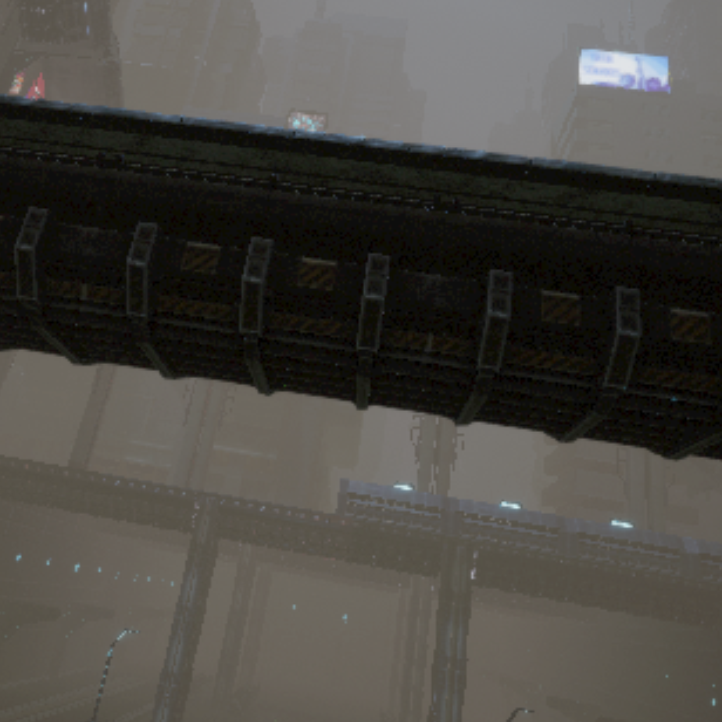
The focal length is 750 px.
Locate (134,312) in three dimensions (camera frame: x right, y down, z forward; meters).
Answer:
(-2.62, -0.60, 8.49)

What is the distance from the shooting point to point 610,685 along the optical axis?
5774 centimetres

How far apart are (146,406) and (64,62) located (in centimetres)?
3596

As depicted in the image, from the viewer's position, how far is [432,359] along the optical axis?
8.63 m

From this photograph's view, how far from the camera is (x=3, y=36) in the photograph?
41964 millimetres

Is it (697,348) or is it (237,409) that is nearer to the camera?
(697,348)

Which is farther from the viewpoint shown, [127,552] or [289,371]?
[127,552]

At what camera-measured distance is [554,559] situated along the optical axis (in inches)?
1644

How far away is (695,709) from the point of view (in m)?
44.3

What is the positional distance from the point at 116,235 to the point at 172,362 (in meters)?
2.16

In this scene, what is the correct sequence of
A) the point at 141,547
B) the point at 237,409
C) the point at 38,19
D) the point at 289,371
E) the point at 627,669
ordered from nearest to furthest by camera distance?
the point at 289,371, the point at 38,19, the point at 627,669, the point at 237,409, the point at 141,547

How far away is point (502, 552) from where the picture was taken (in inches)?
1729

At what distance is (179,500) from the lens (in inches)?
1652

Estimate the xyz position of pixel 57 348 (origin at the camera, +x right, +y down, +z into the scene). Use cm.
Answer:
(-403, -22, 975)

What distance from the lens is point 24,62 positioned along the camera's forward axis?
140 feet

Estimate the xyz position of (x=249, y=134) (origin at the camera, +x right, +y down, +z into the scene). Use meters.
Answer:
(-1.24, -2.52, 7.90)

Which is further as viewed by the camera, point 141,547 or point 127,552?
point 141,547

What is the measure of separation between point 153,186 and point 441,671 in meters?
36.9

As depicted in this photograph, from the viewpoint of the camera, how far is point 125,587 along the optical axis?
246 ft

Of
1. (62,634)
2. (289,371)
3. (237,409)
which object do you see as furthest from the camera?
(237,409)

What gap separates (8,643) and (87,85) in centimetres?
3583

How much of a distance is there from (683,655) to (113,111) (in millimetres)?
46610

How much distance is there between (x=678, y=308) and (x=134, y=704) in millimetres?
53760
